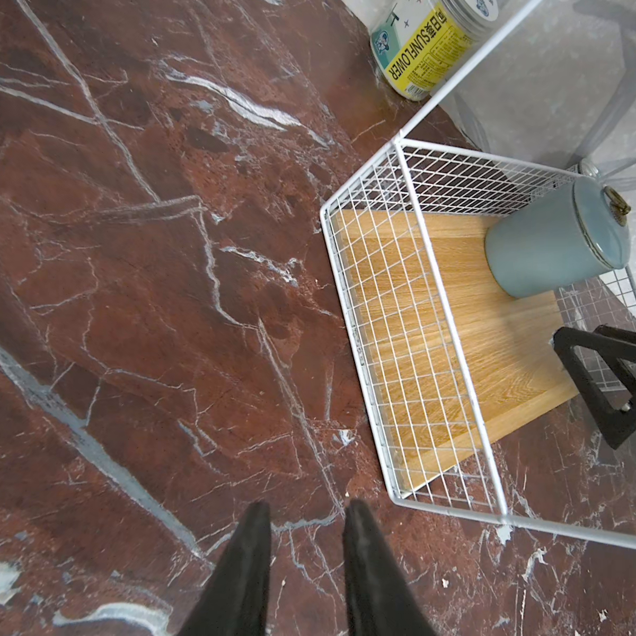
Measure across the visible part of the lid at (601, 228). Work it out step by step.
True size ≈ 6.2 cm
Edges: (601, 185), (601, 261)
Size in pixels = 261 - 185 = 76 px
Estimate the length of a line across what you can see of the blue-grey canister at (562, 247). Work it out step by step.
True size ≈ 7.5 cm
Edges: (546, 195), (574, 282)
Size in pixels = sqrt((574 - 546)^2 + (282 - 195)^2) = 91 px
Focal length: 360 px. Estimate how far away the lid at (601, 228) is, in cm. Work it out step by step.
Depth = focal length * true size / size in pixels = 360 * 6.2 / 76 = 29.4 cm
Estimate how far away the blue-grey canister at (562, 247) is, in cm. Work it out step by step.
Depth = focal length * true size / size in pixels = 360 * 7.5 / 91 = 29.7 cm
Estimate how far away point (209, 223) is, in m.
0.220
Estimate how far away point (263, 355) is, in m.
0.218
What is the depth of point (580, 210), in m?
0.283
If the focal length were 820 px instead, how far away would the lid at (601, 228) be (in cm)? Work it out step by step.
Depth = focal length * true size / size in pixels = 820 * 6.2 / 76 = 66.9 cm
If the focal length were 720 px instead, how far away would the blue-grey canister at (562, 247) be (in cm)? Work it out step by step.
Depth = focal length * true size / size in pixels = 720 * 7.5 / 91 = 59.3 cm
